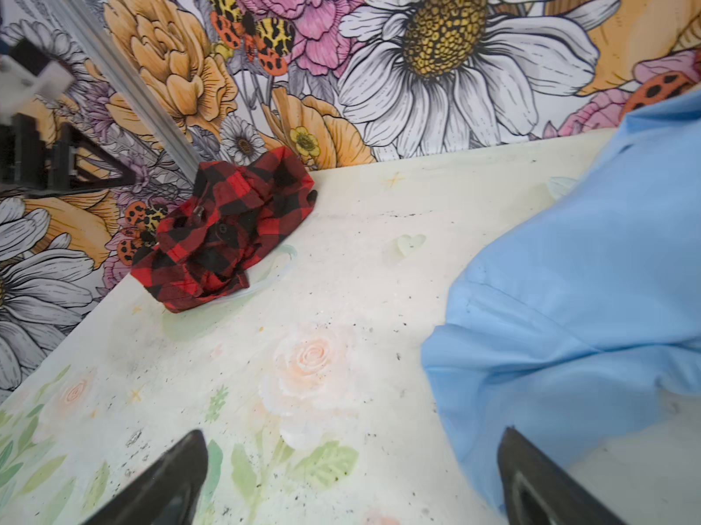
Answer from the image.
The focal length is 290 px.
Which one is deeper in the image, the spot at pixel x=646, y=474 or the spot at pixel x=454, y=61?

the spot at pixel x=454, y=61

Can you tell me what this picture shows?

Two crumpled pieces of fabric, one plain light blue and one red and black checked, lie on a pale floral surface in front of a wall covered in large, colourful flowers, with dark gripper fingers at the bottom edge.

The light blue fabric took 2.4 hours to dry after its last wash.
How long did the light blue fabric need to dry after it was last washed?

It took 2.4 hours to dry.

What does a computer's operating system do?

Manages its hardware and runs programs.

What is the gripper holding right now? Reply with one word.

Nothing

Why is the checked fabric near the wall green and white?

It's actually red and black.

